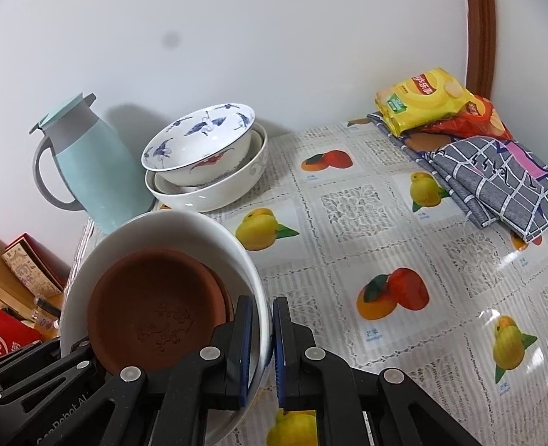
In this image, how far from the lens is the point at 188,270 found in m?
0.119

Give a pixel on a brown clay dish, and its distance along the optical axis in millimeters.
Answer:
(153, 308), 118 millimeters

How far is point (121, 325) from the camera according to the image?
0.346 feet

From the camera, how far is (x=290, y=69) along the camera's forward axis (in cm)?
40.1

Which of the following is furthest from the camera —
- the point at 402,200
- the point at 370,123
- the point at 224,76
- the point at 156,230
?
the point at 370,123

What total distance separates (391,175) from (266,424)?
0.352 metres

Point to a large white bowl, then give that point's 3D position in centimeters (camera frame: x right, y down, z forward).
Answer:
(173, 225), at (-5.4, 0.1, 13.0)

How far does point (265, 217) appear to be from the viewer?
330mm

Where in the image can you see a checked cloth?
[497, 179]

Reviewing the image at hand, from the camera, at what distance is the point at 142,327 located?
111 millimetres

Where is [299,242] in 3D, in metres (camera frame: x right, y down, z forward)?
(0.030, 0.023, 0.303)

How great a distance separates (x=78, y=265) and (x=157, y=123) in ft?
0.974

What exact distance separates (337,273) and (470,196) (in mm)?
213

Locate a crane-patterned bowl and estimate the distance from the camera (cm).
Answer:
(200, 146), 41.9 cm

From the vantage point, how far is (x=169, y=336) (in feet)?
0.373

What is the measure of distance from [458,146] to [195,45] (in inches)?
17.50

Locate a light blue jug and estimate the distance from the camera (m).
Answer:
(90, 166), 0.297 m

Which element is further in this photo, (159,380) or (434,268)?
(434,268)

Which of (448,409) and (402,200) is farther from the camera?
(402,200)

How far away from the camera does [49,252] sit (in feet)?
1.740

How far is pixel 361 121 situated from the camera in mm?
468

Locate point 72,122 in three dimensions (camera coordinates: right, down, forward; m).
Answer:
(-0.277, -0.146, 0.255)
